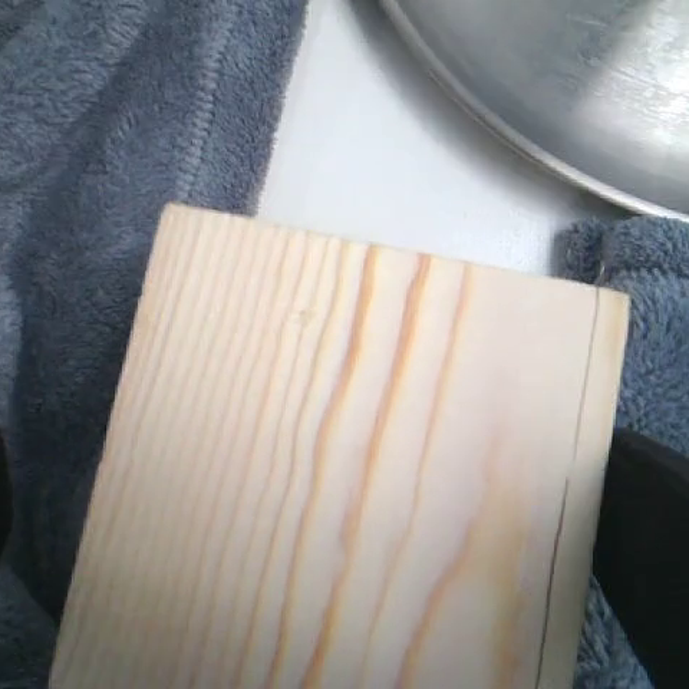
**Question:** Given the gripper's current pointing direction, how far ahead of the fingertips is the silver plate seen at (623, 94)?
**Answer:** Approx. 11.1 cm.

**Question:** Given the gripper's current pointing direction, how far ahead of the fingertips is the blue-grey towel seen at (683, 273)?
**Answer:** Approx. 5.3 cm.

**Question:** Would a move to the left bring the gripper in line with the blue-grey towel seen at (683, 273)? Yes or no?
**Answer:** no

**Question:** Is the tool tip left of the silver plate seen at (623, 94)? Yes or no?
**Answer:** yes

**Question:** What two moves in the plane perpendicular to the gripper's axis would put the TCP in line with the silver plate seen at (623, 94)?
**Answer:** 9.5 cm to the right, 6.2 cm up.

